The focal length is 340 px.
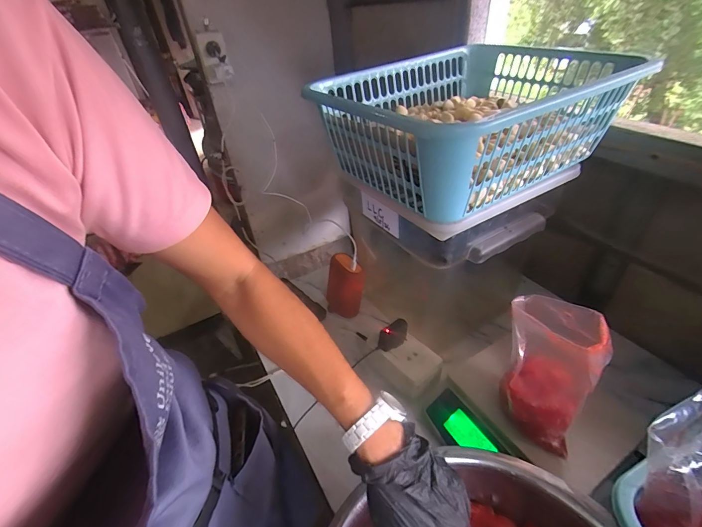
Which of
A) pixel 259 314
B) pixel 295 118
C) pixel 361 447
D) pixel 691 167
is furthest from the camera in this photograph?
pixel 295 118

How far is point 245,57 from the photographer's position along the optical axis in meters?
1.29

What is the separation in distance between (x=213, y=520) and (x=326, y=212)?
1.14 metres

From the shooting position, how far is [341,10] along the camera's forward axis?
3.575ft

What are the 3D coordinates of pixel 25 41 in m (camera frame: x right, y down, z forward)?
(-0.141, -0.096, 0.149)

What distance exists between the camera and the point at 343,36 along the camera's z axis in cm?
112.6

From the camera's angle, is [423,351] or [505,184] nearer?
[505,184]

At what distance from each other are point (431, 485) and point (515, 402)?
214 millimetres

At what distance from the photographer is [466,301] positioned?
0.75m

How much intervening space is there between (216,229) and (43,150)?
139 mm

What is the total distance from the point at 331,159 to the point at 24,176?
1.16 meters

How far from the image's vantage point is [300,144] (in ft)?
4.32

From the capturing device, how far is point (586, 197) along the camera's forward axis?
1.855ft

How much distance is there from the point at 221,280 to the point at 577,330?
393 mm

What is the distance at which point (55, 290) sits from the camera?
170 millimetres

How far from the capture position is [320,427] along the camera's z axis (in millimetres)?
552

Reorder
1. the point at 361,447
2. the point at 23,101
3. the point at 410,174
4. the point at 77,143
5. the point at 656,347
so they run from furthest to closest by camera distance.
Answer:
1. the point at 656,347
2. the point at 410,174
3. the point at 361,447
4. the point at 77,143
5. the point at 23,101

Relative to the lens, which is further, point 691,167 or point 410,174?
point 691,167

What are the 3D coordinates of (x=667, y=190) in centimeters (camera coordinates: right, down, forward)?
(43.5, -10.0, 47.1)

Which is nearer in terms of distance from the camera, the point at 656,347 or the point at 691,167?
the point at 691,167

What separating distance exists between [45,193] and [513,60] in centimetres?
67.5

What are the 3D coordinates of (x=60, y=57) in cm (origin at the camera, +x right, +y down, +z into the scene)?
(-13.7, -9.7, 16.1)

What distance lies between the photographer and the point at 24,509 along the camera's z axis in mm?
162
